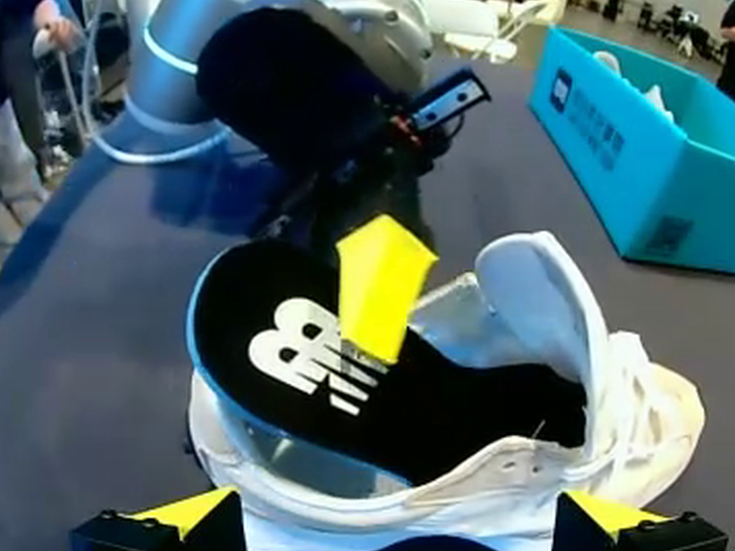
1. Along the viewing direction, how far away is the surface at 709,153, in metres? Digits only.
0.274
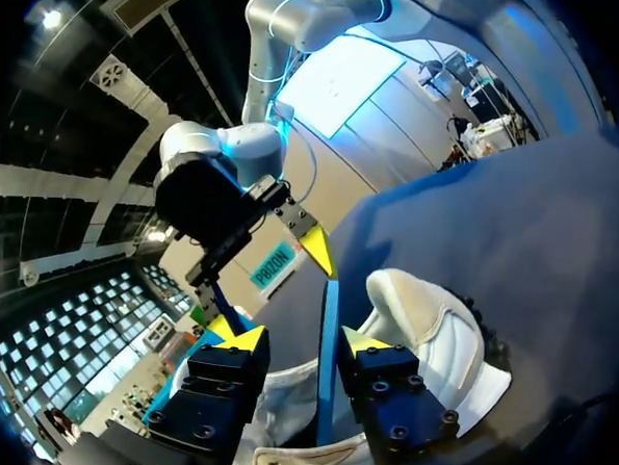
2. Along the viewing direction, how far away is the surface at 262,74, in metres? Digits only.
0.436
